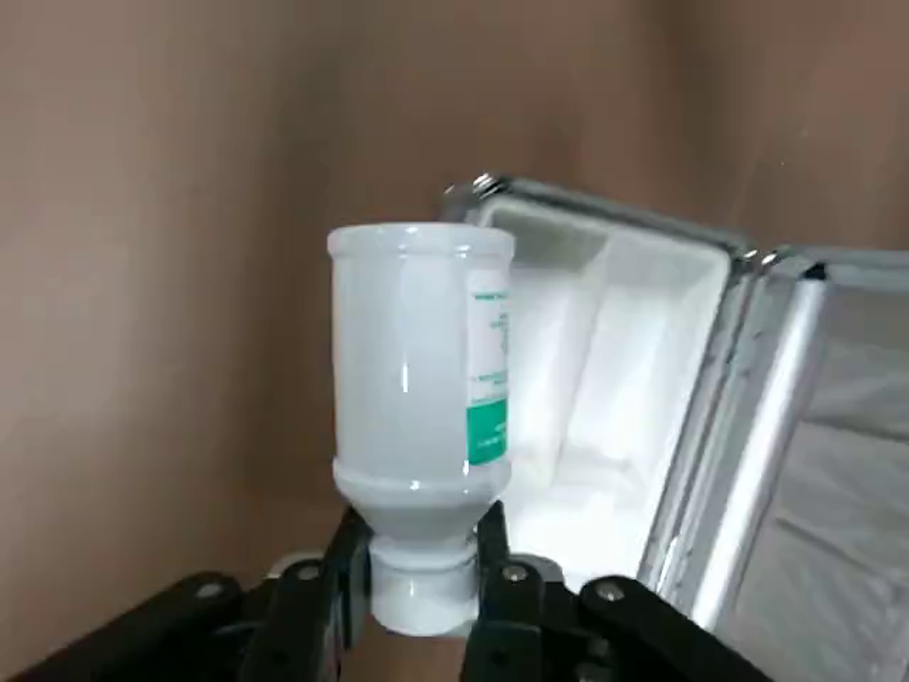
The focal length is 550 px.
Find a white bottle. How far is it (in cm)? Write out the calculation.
Location: (421, 287)
Endpoints: (421, 223), (421, 634)
Size in the image = 634 - 223 = 411 px
Actual size ≈ 9.7 cm
Depth = focal length · actual size / size in the image = 550 · 9.7 / 411 = 13.0 cm
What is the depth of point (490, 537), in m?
0.126
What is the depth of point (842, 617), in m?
0.255
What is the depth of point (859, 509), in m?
0.254
